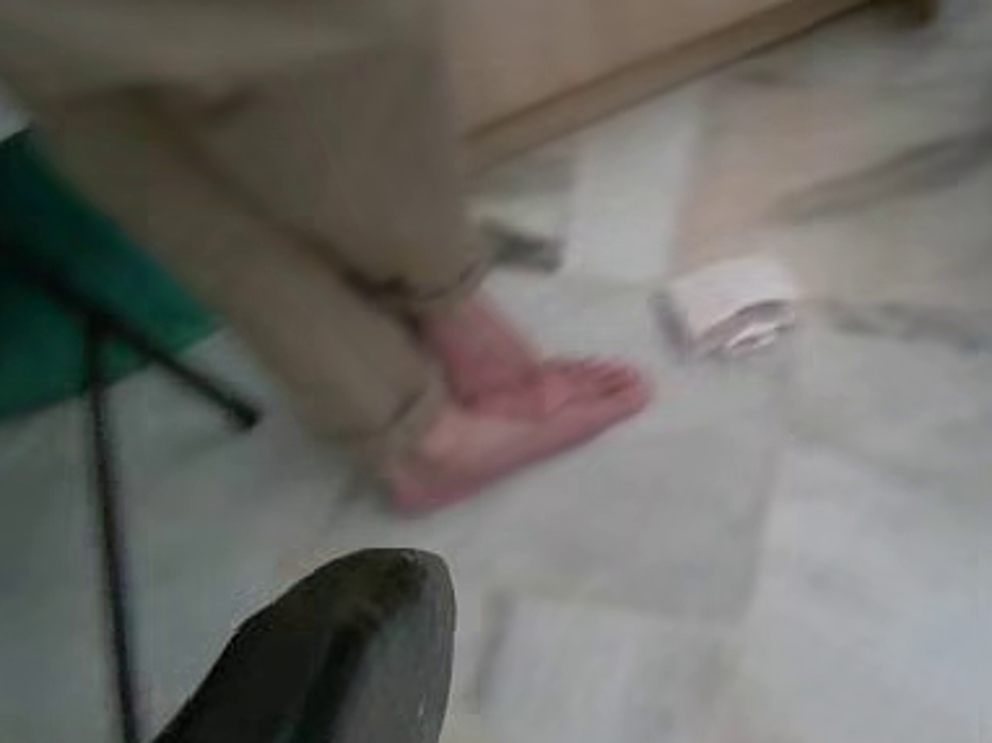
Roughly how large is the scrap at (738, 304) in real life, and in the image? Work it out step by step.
Real size ≈ 12.1 cm
Endpoints: (666, 329), (797, 285)
Apparent size = sqrt((797 - 666)^2 + (329 - 285)^2) = 138 px
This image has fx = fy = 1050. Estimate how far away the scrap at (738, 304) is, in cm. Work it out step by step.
Distance = focal length * real size / apparent size = 1050 * 12.1 / 138 = 92.1 cm
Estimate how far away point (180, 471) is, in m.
0.94
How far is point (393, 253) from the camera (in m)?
0.61
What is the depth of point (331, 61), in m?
0.40
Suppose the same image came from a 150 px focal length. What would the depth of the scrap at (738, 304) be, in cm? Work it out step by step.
Distance = focal length * real size / apparent size = 150 * 12.1 / 138 = 13.2 cm
